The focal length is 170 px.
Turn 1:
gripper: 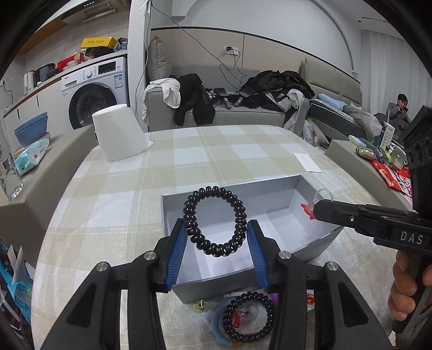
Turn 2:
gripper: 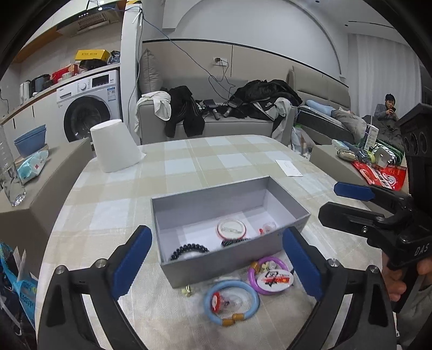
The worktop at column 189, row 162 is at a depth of 16.6 inches.
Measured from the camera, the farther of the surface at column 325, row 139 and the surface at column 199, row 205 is the surface at column 325, row 139.
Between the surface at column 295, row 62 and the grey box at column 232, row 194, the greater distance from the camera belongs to the surface at column 295, row 62.
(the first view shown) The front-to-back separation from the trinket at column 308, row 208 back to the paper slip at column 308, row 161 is 9.2 inches.
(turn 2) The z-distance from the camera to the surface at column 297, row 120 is 76.9 inches.
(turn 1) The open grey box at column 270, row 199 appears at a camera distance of 8.7 inches.
